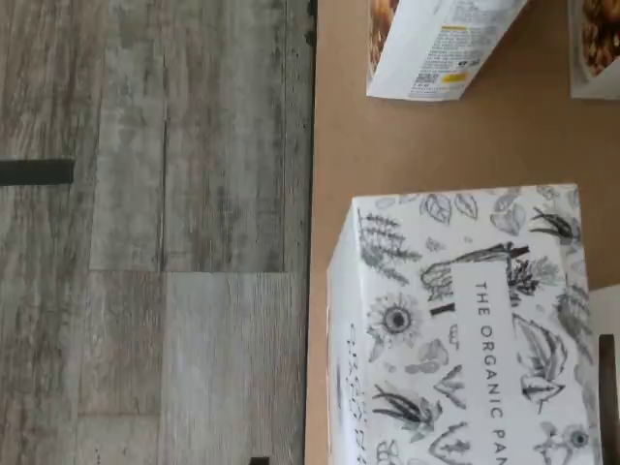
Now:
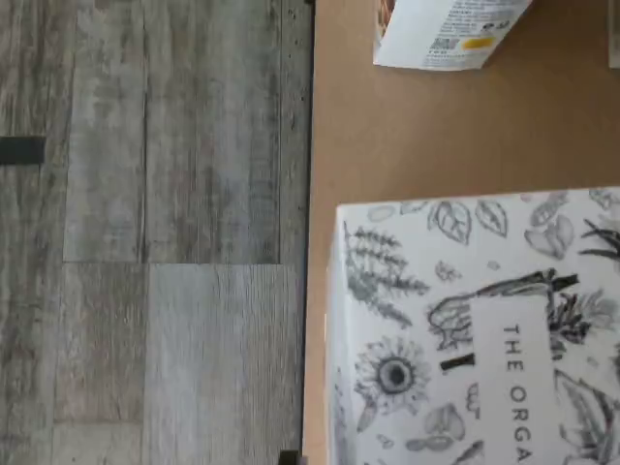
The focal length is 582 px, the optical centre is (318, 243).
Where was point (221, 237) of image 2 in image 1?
[231, 249]
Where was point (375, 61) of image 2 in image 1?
[368, 93]
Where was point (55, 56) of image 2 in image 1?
[85, 89]
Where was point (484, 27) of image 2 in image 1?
[459, 64]
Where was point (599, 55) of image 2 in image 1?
[561, 88]
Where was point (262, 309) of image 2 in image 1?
[267, 313]
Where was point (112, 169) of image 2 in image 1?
[135, 188]
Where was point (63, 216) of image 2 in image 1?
[90, 230]
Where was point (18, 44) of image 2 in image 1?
[51, 78]
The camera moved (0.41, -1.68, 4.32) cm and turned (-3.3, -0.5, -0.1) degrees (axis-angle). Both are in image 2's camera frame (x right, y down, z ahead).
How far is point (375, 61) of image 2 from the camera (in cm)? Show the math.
In image 1: (368, 93)
Lens distortion: small
Corrected for the turn = (368, 93) rotated by (3.3, 0.5, 0.1) degrees = (374, 57)
Parallax in y = 57 − 61 = -4 px, too small to triangulate
Estimated depth ≈ 30.8 cm
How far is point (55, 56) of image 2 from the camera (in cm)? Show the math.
In image 1: (85, 89)
Lens distortion: small
Corrected for the turn = (85, 89) rotated by (3.3, 0.5, 0.1) degrees = (87, 53)
Parallax in x = 87 − 55 = 32 px
Pixels from centre = 87 − 318 = -231 px
Depth = (focal length × move right − pixels from centre × move ahead) / parallax = (582 × 0.41 − (-231) × 4.32) / 32 = (238.62 − (-997.92)) / 32 = 1236.54 / 32 = 38.6 cm
